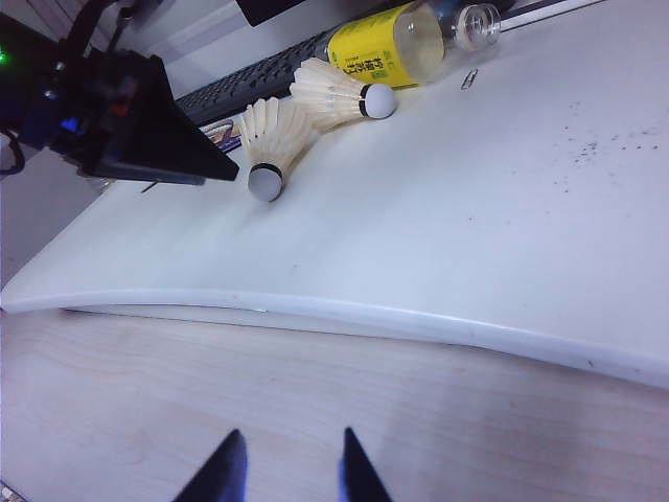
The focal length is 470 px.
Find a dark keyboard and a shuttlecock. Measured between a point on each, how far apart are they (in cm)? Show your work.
Dark keyboard: pixel (226, 96), depth ≈ 64.0 cm
Shuttlecock: pixel (336, 98), depth ≈ 39.6 cm
Difference across the image ≈ 17.0 cm
Depth difference = 64.0 - 39.6 = 24.4 cm
Straight-line distance = √(difference across the image² + depth difference²) = √(17.0² + 24.4²) = 29.7 cm
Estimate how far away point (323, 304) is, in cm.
25.8
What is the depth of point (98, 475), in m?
0.328
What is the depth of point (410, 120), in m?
0.368
